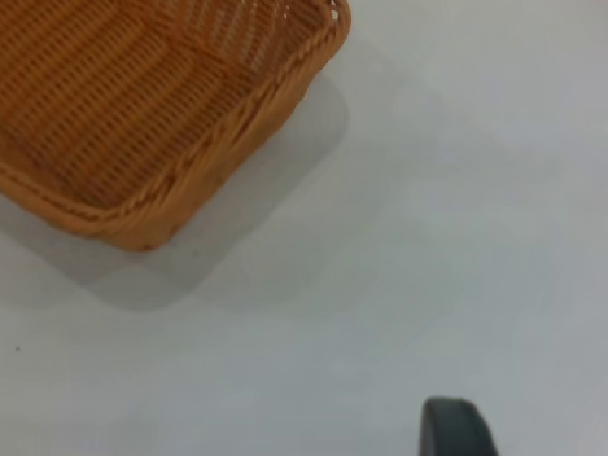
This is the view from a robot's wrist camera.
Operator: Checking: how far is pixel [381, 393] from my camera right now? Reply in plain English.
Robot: The distance from the camera to pixel [381, 393] comes out to 42.0 cm.
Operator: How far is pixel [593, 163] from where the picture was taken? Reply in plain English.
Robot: Pixel [593, 163] has a depth from the camera of 49.4 cm.
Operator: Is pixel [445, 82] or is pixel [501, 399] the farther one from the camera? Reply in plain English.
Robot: Between pixel [445, 82] and pixel [501, 399], the one lying at greater depth is pixel [445, 82].
